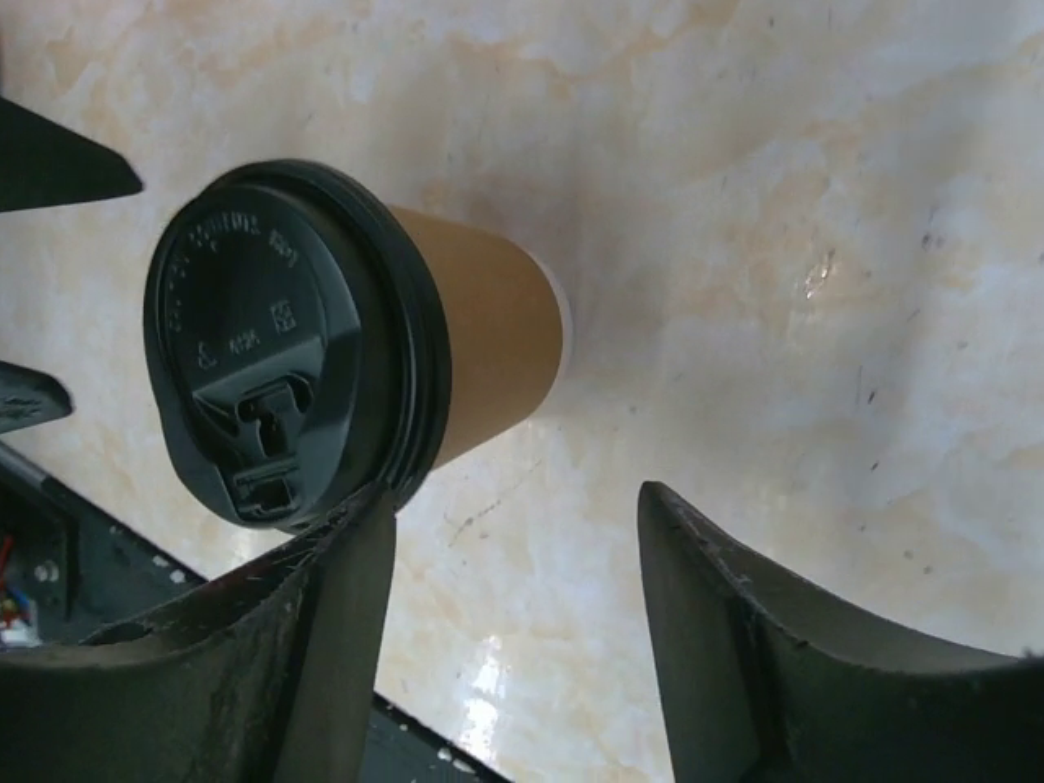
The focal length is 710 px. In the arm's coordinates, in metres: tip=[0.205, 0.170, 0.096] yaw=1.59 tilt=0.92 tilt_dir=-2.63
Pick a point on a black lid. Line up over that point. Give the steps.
Black lid: at (297, 335)
Where the gripper would land: (660, 442)
Gap right in the image ≈ -0.041 m
Gap up in the image ≈ 0.033 m
Image right, in the arm's axes = (cos(yaw), sin(yaw)) = (cos(1.59), sin(1.59)) = (-0.019, 1.000)
Image up, in the arm's axes = (-sin(yaw), cos(yaw)) = (-1.000, -0.019)
Move = gap right × image right + gap up × image up = -0.041 × (-0.019, 1.000) + 0.033 × (-1.000, -0.019) = (-0.032, -0.042) m
Target = tip + move = (0.205, 0.170) + (-0.032, -0.042) = (0.173, 0.128) m
Distance to move = √((-0.032)² + (-0.042)²) = 0.053 m
Lined up before the move (within 0.02 m)? 0.053 ≥ 0.02, so no
